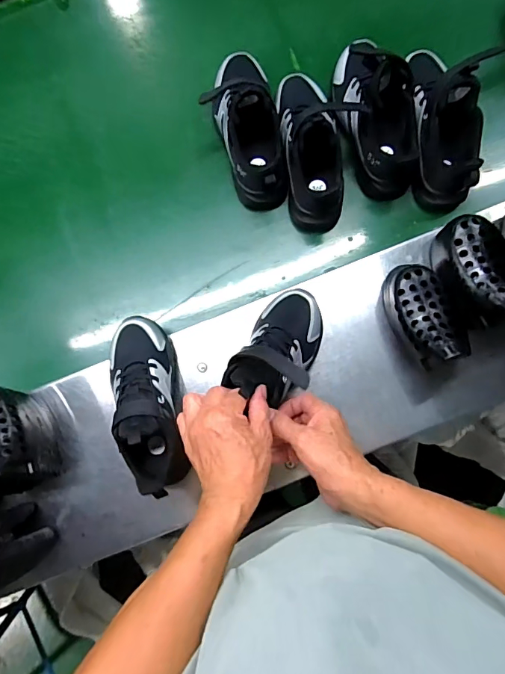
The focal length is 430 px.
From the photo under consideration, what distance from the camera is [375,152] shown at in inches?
21.76

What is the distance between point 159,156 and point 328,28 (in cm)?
30.8

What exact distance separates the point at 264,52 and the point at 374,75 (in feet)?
0.698

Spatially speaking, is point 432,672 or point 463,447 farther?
point 463,447

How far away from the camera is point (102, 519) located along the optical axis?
554 millimetres

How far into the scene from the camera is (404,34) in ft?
1.978

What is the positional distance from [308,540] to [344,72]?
0.569m

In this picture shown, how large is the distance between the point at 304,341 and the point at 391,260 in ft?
0.567

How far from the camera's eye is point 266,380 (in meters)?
0.470

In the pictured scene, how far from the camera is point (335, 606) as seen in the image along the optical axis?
0.273 m

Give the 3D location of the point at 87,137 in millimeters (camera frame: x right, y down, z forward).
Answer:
(-238, -287, 617)

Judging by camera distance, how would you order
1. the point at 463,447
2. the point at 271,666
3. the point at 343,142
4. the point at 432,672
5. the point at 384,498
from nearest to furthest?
the point at 432,672 → the point at 271,666 → the point at 384,498 → the point at 343,142 → the point at 463,447

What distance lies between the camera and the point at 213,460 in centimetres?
40.1

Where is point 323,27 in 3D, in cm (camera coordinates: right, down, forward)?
(10.4, -45.0, 62.4)

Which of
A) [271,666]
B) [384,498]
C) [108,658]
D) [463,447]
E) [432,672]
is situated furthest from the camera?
[463,447]

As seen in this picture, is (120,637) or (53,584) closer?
(120,637)

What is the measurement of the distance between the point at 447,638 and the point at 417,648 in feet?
0.062

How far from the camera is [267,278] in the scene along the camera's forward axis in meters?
0.598

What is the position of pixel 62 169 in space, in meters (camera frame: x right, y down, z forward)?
(-0.273, -0.241, 0.616)

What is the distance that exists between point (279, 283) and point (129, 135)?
306mm

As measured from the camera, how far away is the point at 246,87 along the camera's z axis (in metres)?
0.489

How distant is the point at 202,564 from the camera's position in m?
0.344

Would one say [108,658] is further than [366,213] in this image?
No
